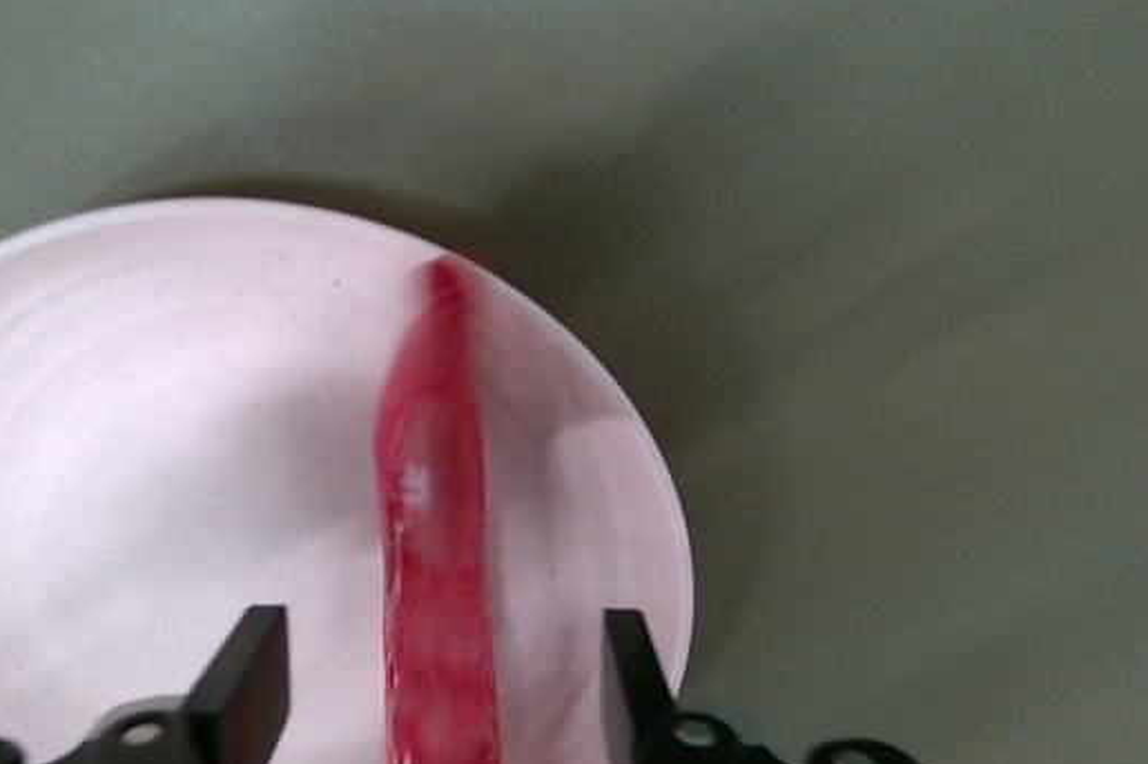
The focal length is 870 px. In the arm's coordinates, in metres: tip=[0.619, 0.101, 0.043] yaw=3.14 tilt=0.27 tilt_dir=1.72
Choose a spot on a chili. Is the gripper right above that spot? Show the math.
Chili: at (429, 537)
Going straight down, the gripper lands at: (446, 582)
Offset right in the picture ~ -0.003 m
Offset up in the picture ~ 0.012 m
Picture right, in the arm's axes = (cos(yaw), sin(yaw)) = (cos(3.14), sin(3.14)) = (-1.000, 0.002)
Picture up, in the arm's axes = (-sin(yaw), cos(yaw)) = (-0.002, -1.000)
Move = offset right * picture right + offset up * picture up = -0.003 * (-1.000, 0.002) + 0.012 * (-0.002, -1.000) = (0.003, -0.012) m
New position = tip + move = (0.619, 0.101) + (0.003, -0.012) = (0.622, 0.089) m
Distance to move = sqrt(0.003**2 + (-0.012)**2) = 0.012 m
Lined up (within 0.02 m)? 0.012 < 0.02, so yes
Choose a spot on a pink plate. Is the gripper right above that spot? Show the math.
Pink plate: at (70, 493)
Going straight down, the gripper lands at: (446, 582)
Offset right in the picture ~ -0.086 m
Offset up in the picture ~ 0.013 m
Picture right, in the arm's axes = (cos(yaw), sin(yaw)) = (cos(3.14), sin(3.14)) = (-1.000, 0.002)
Picture up, in the arm's axes = (-sin(yaw), cos(yaw)) = (-0.002, -1.000)
Move = offset right * picture right + offset up * picture up = -0.086 * (-1.000, 0.002) + 0.013 * (-0.002, -1.000) = (0.086, -0.013) m
New position = tip + move = (0.619, 0.101) + (0.086, -0.013) = (0.705, 0.088) m
Distance to move = sqrt(0.086**2 + (-0.013)**2) = 0.087 m
Lined up (within 0.02 m)? 0.087 >= 0.02, so no
